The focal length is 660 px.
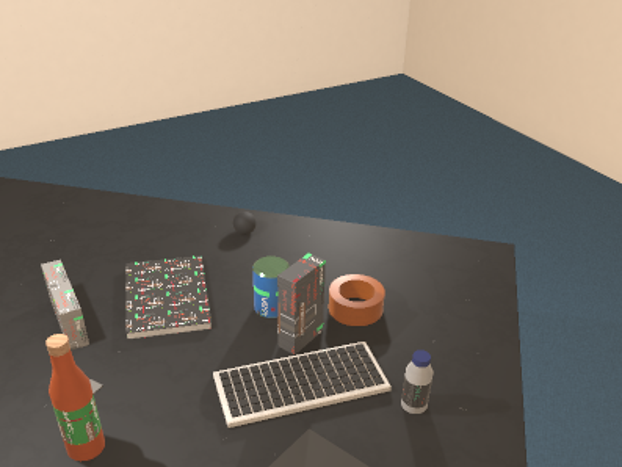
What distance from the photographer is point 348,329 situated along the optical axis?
1.339 metres

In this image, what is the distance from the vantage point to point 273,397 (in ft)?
3.789

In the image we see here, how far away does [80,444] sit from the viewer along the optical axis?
1032mm

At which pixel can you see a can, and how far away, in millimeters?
[267,284], 1315 millimeters

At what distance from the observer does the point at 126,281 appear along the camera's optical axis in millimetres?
1435

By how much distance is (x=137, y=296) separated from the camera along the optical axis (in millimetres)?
1390

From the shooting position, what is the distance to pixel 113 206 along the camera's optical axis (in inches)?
68.44

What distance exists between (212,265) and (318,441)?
1.896 feet

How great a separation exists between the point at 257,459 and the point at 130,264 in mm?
611

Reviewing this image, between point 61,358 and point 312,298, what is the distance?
47.1 centimetres

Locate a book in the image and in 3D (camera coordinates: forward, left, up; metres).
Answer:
[166, 298], at (1.387, 0.300, -0.137)

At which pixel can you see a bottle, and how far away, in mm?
[417, 383], 1109 mm

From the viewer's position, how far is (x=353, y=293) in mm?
1424

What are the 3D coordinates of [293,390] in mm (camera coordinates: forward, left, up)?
(1169, 31, -281)

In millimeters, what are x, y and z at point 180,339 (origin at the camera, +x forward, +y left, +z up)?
(1306, 257, -209)

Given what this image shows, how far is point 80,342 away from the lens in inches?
50.18

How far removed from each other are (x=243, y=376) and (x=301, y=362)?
0.113 meters
